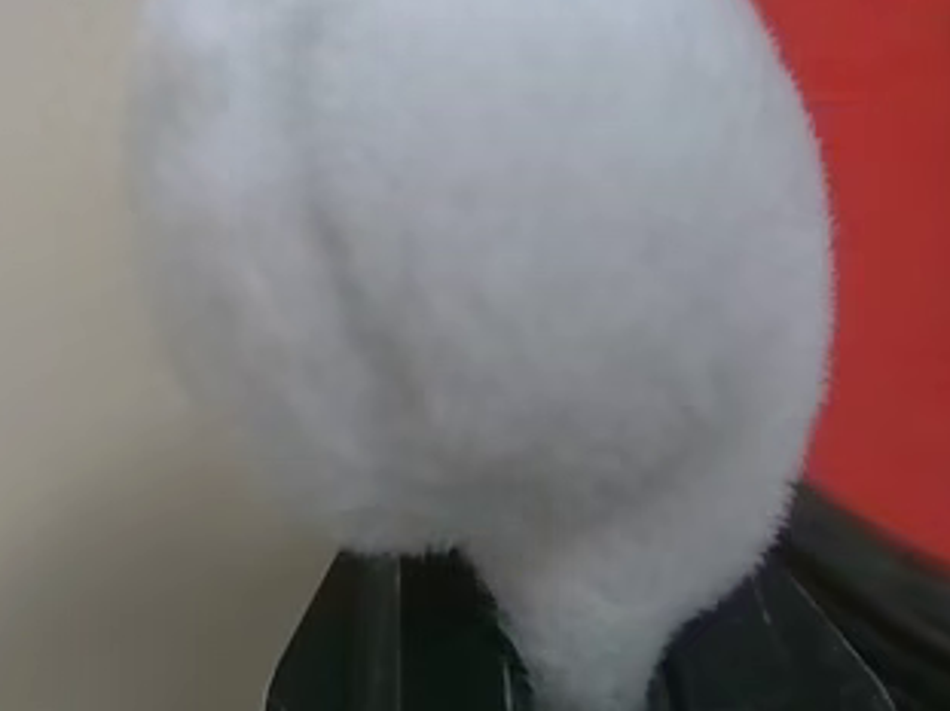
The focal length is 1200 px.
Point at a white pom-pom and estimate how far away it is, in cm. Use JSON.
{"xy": [475, 282], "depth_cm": 5.7}
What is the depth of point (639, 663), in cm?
6.5
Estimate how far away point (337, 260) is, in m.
0.059
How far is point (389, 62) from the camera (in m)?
0.058
